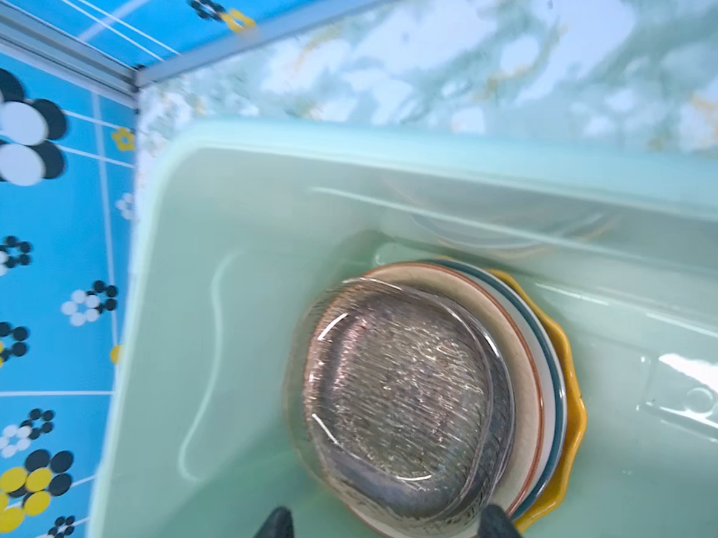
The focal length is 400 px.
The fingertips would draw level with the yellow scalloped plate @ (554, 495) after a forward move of 4.7 inches.
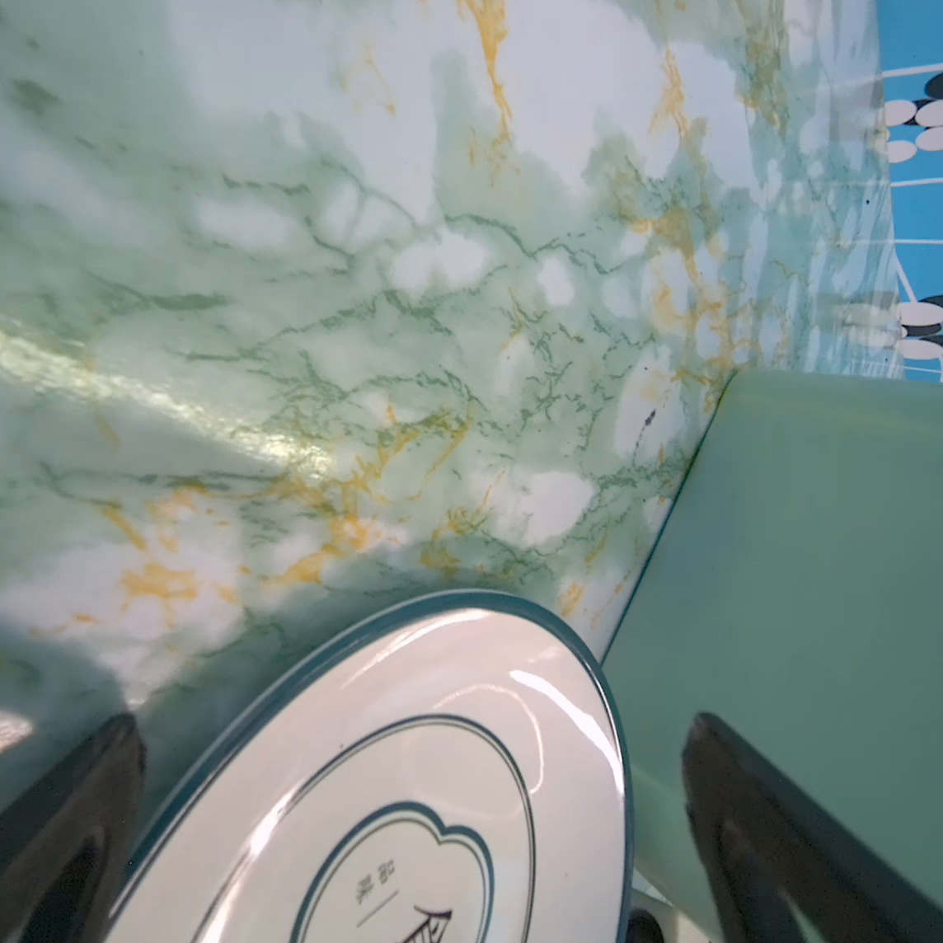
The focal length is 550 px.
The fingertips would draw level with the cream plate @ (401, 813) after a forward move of 0.8 inches.
